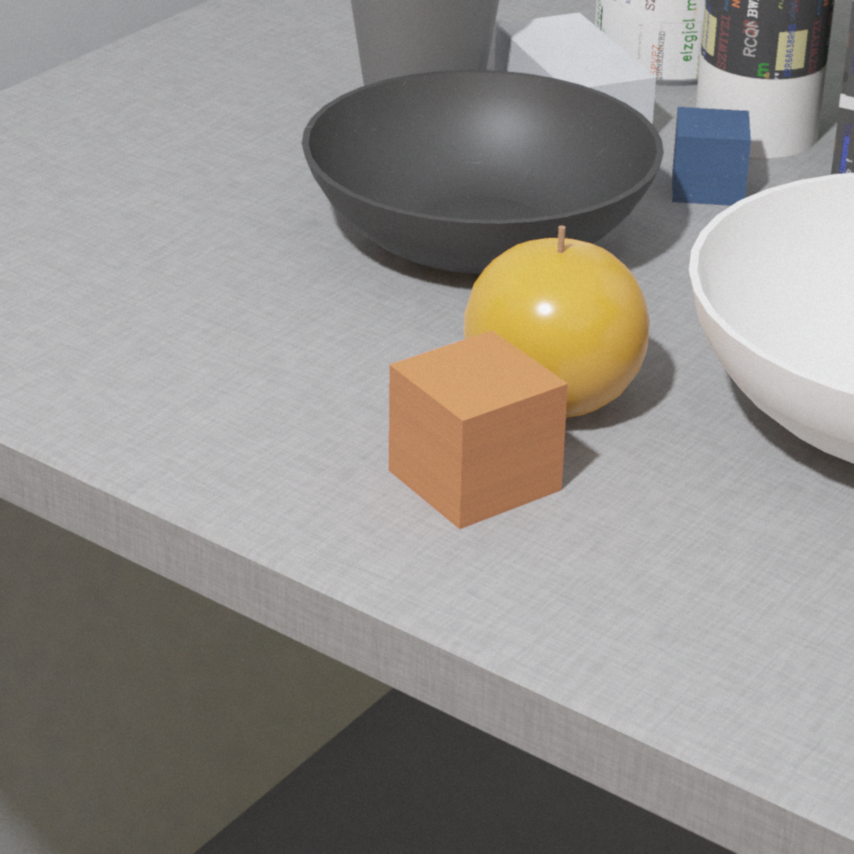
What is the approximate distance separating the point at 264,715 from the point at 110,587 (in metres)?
0.26

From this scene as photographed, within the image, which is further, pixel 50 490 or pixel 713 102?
pixel 713 102

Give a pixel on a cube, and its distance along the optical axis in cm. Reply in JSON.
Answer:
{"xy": [710, 155], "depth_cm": 99.7}

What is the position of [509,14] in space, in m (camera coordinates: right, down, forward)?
(0.045, -0.223, 1.201)

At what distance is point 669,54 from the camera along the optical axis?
1110 mm

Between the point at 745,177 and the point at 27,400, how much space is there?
0.35 meters

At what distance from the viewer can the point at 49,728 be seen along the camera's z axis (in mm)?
1494

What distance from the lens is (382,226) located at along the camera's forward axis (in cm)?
91.0

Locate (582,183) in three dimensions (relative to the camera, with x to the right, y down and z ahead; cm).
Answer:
(7.0, -11.0, 99.5)

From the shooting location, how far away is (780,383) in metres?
0.78

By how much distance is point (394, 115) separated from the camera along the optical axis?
1.01 meters

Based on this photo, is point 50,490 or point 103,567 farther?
point 103,567

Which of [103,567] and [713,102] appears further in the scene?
[103,567]

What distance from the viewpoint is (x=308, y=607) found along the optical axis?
2.508 feet

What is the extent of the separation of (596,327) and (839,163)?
26.0 cm

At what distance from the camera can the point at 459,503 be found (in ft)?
2.56

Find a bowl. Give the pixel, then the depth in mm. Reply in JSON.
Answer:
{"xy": [479, 163], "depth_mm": 1016}

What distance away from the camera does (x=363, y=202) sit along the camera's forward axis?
0.91 meters

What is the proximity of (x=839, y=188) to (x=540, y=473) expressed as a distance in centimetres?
19.9
